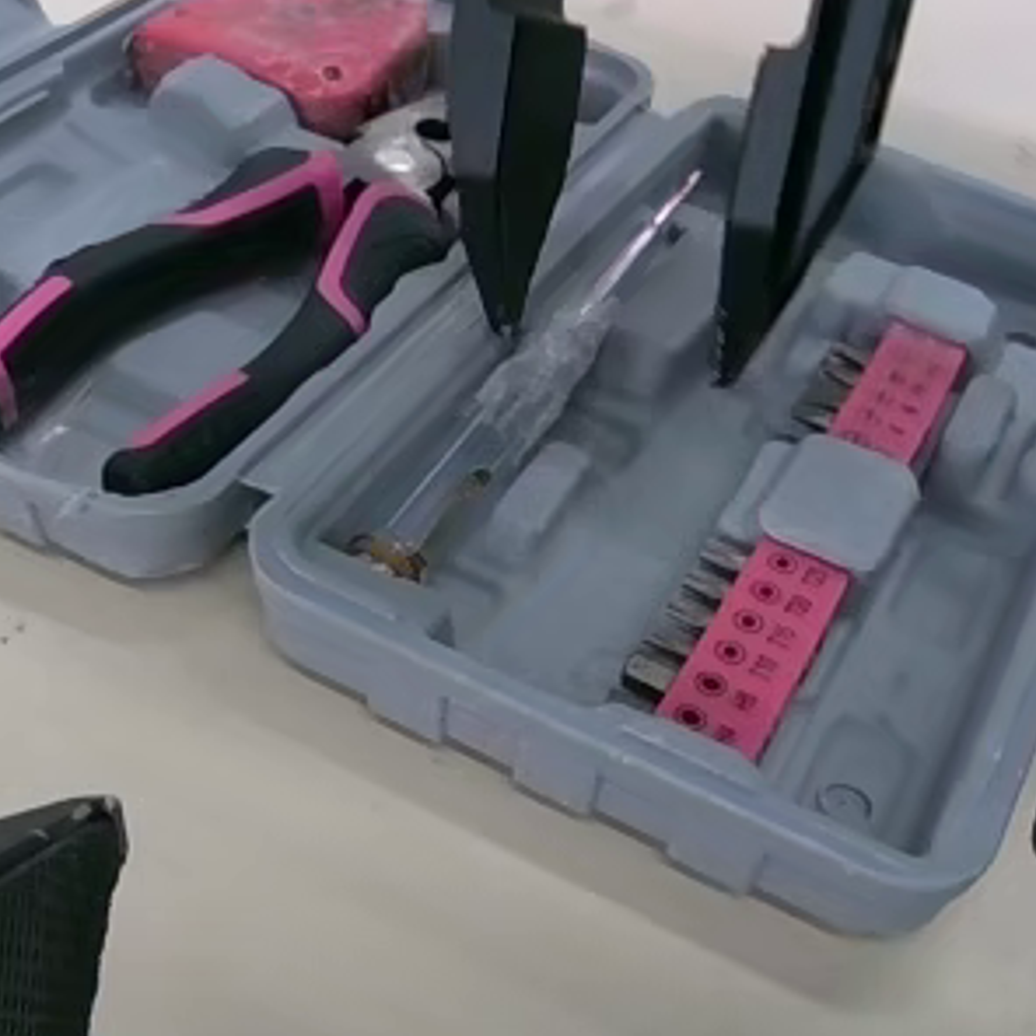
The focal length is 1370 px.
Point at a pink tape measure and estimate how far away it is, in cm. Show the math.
Location: (281, 33)
Edge pixels: (170, 4), (424, 70)
Span in pixels = √((424 - 170)² + (70 - 4)²) = 262 px
Actual span ≈ 6.2 cm
Depth = focal length × actual span / span in pixels = 1370 × 6.2 / 262 = 32.4 cm
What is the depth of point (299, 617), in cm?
20.3
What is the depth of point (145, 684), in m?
0.214
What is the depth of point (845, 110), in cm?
20.7
